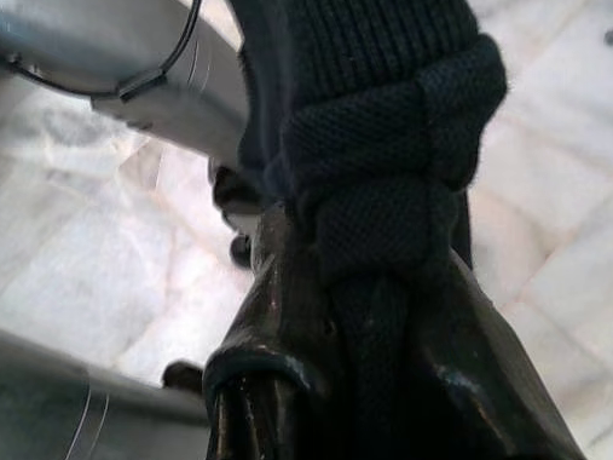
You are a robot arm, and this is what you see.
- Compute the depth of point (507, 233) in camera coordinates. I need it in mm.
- Depth: 829 millimetres.
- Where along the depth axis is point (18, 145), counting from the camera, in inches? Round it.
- Around 39 inches.
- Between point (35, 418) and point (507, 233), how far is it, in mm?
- Estimated: 759 millimetres.
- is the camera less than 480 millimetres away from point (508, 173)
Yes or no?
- no
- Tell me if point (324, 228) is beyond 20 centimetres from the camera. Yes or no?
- no
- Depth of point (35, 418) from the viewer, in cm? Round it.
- Its depth is about 24 centimetres.
